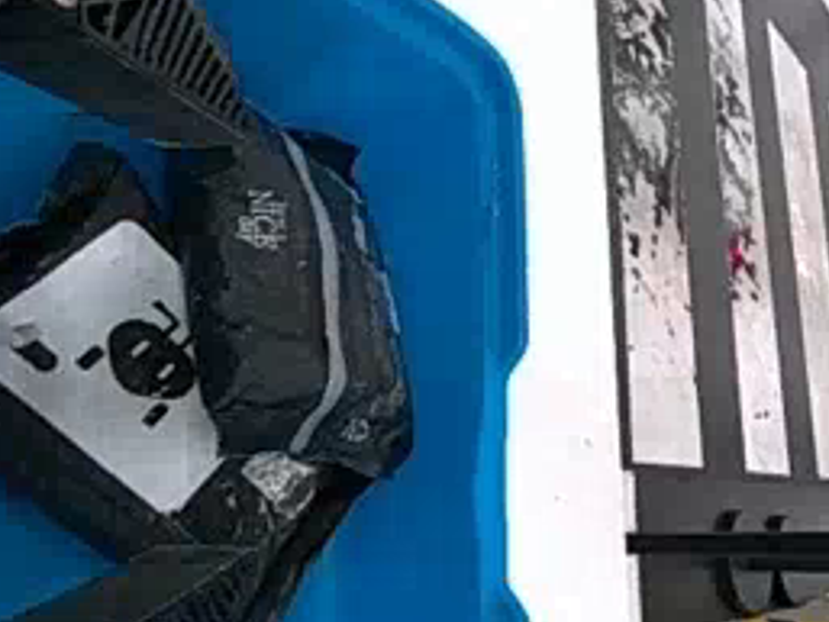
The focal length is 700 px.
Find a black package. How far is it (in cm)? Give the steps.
Location: (288, 285)
Endpoints: (261, 134), (316, 461)
Size in the image = √((316 - 261)² + (461 - 134)²) = 332 px
Real size ≈ 10.5 cm
Depth = focal length × real size / size in the image = 700 × 10.5 / 332 = 22.1 cm
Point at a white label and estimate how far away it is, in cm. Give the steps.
Location: (82, 346)
Endpoints: (65, 432), (183, 287)
Size in the image = √((183 - 65)² + (432 - 287)²) = 187 px
Real size ≈ 5.0 cm
Depth = focal length × real size / size in the image = 700 × 5.0 / 187 = 18.7 cm
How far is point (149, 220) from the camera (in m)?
0.203
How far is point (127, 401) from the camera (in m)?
0.187
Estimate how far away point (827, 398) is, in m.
3.120
